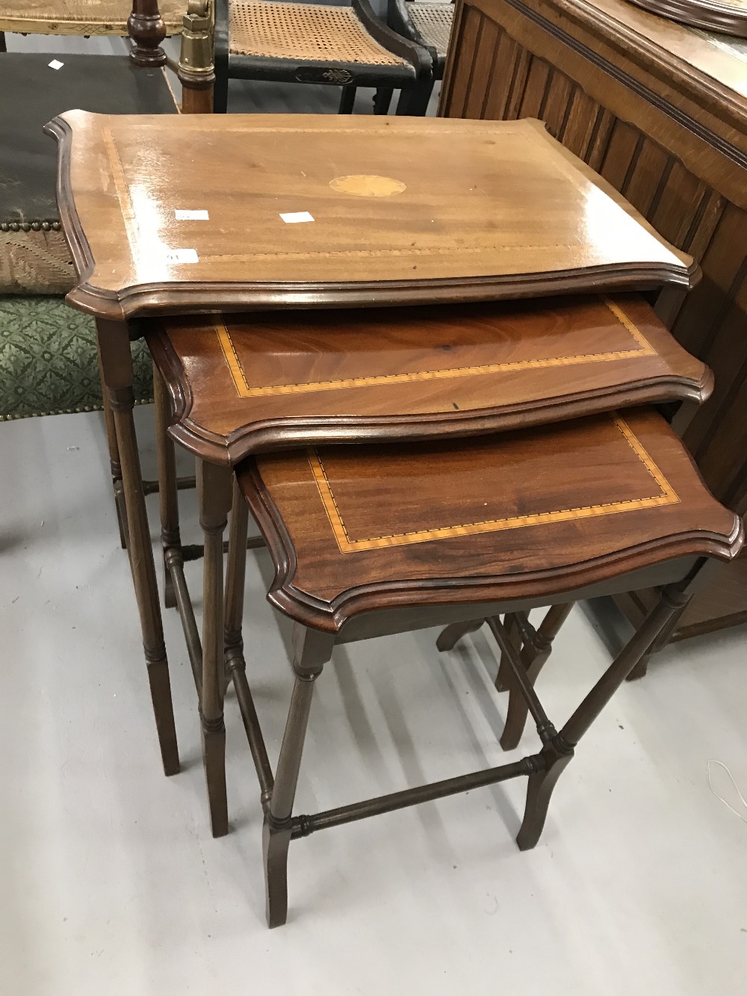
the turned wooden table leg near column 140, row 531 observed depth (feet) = 4.2
